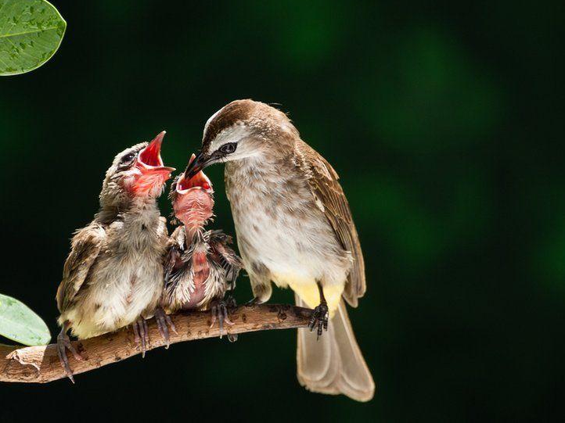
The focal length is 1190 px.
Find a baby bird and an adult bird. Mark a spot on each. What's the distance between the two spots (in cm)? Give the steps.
Baby bird: pixel (117, 254), depth: about 63.3 cm
Adult bird: pixel (293, 235), depth: about 69.7 cm
Offset across the image: about 9.7 cm
Depth offset = 69.7 - 63.3 = 6.4 cm
Total distance = sqrt(offset across the image^2 + depth offset^2) = sqrt(9.7^2 + 6.4^2) = 11.6 cm
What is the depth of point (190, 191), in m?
0.627
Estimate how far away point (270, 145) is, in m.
0.691
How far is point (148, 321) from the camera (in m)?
0.627
